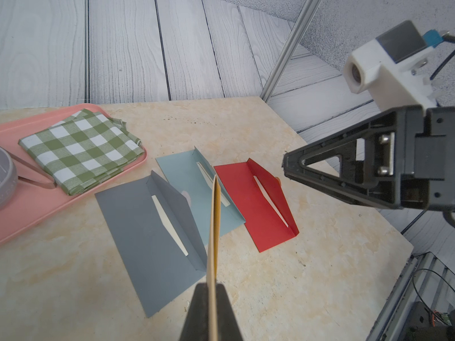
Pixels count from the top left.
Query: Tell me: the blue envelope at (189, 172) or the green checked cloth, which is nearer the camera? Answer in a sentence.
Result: The green checked cloth is in front.
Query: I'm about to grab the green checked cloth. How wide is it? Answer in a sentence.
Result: It measures about 0.179 m.
